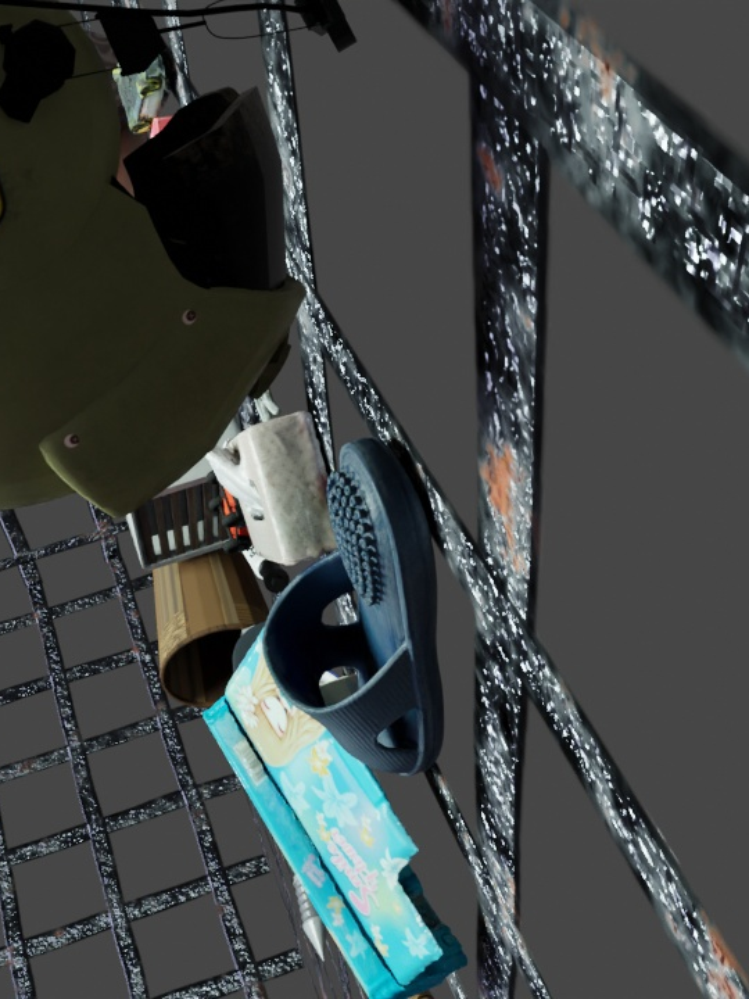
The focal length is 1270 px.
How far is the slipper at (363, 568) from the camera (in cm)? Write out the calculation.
Edge pixels: (361, 439), (380, 773)
Actual span across the line of sight: about 17.9 cm
Apparent span = sqrt((380 - 361)^2 + (773 - 439)^2) = 335 px
Distance = focal length * actual span / apparent span = 1270 * 17.9 / 335 = 67.9 cm
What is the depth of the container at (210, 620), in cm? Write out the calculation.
Edge pixels: (208, 553), (207, 707)
Actual span across the line of sight: about 16.4 cm
Apparent span = sqrt((208 - 207)^2 + (707 - 553)^2) = 154 px
Distance = focal length * actual span / apparent span = 1270 * 16.4 / 154 = 135.2 cm
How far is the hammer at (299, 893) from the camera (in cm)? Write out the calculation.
Edge pixels: (244, 628), (316, 959)
Actual span across the line of sight: about 31.7 cm
Apparent span = sqrt((316 - 244)^2 + (959 - 628)^2) = 339 px
Distance = focal length * actual span / apparent span = 1270 * 31.7 / 339 = 118.8 cm
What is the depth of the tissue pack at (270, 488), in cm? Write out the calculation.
Edge pixels: (250, 424), (319, 557)
Actual span across the line of sight: about 10.3 cm
Apparent span = sqrt((319 - 250)^2 + (557 - 424)^2) = 150 px
Distance = focal length * actual span / apparent span = 1270 * 10.3 / 150 = 87.2 cm
